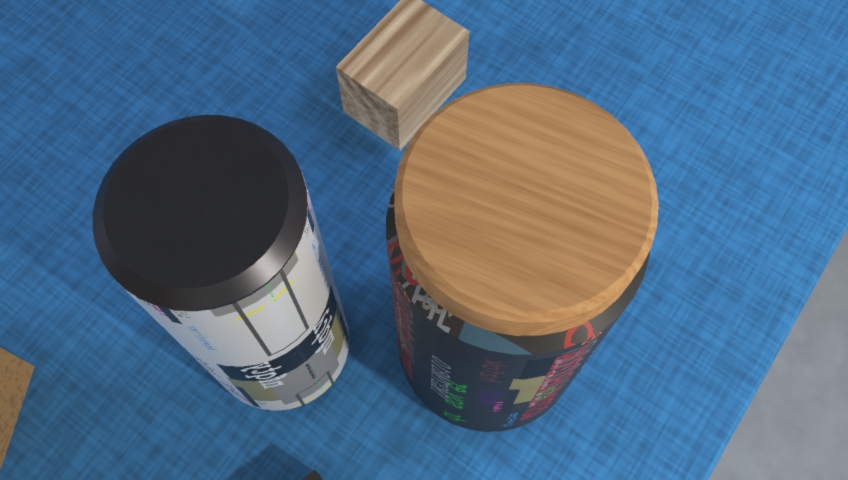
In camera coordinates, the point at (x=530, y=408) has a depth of 27.8cm.
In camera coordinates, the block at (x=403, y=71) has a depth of 33.6cm.
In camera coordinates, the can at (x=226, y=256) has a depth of 19.9cm.
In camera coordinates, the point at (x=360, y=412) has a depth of 31.9cm.
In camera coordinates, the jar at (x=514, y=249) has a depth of 19.4cm.
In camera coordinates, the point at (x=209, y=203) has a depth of 20.5cm.
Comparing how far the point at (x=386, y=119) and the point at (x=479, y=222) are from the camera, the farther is the point at (x=386, y=119).
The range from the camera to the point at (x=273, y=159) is 20.9cm.
